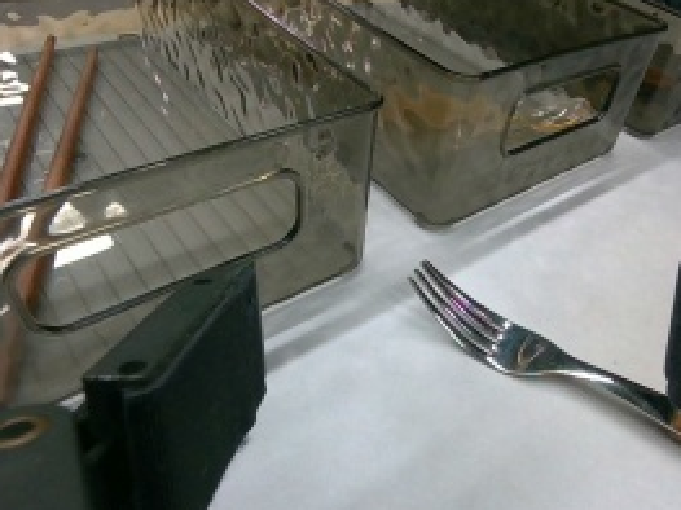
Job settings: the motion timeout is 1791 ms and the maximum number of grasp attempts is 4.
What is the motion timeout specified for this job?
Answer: 1791 ms
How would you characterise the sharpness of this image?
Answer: Somewhat soft and grainy
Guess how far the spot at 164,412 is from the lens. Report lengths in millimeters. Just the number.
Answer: 67
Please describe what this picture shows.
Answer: A metal fork lies on a white surface beside several translucent grey bins, one of which holds a pair of brown sticks resembling chopsticks, with dark gripper parts visible at the edges.
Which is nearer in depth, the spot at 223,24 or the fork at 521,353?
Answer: fork at 521,353
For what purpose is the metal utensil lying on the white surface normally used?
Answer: Picking up and eating food
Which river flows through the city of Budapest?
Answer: The Danube
